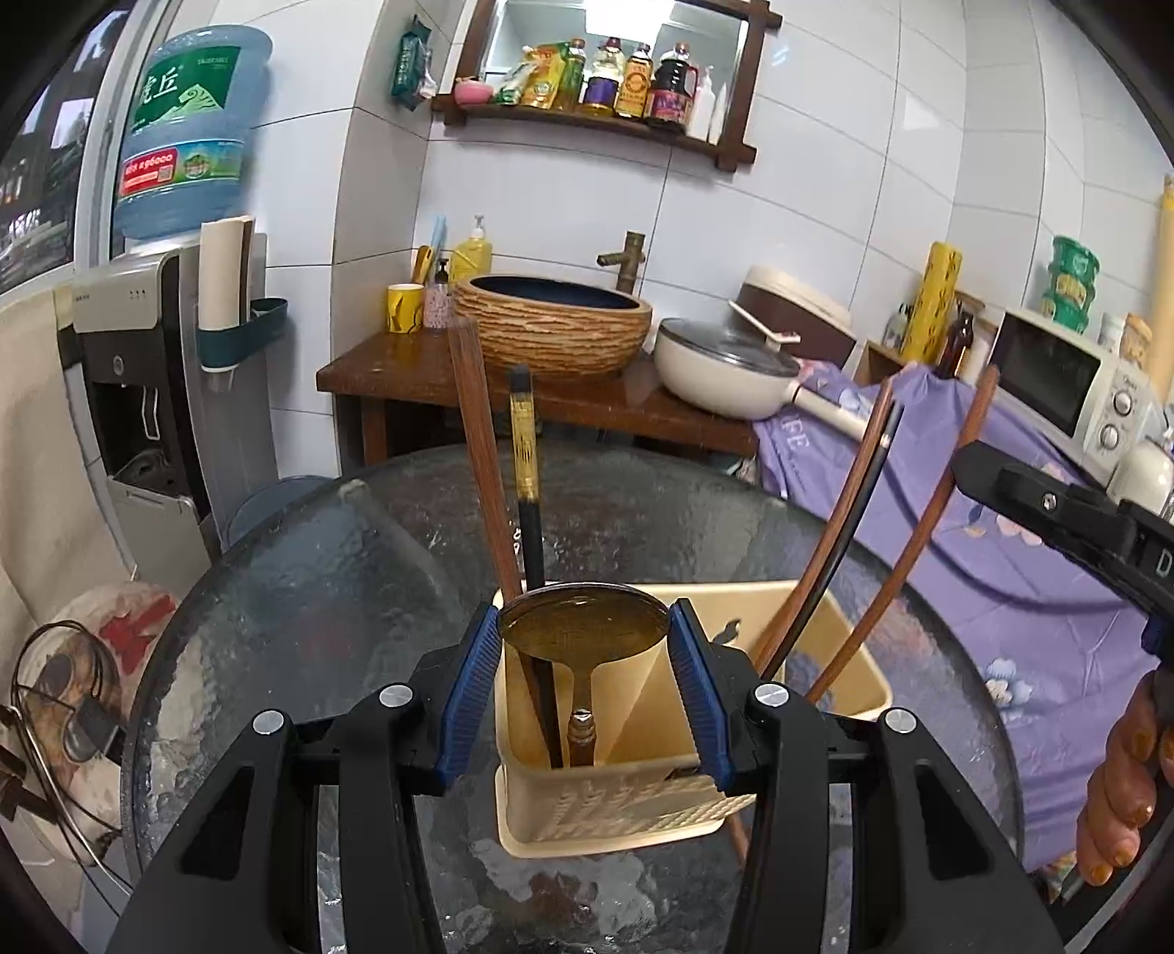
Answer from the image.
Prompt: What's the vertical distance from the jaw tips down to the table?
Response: 17.3 cm.

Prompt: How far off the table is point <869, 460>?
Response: 21.5 cm.

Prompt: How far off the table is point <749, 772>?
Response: 20.4 cm.

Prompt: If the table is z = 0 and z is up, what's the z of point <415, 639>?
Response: 0.0 cm.

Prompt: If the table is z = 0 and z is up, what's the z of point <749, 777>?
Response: 20.2 cm.

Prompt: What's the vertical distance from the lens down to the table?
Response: 27.2 cm.

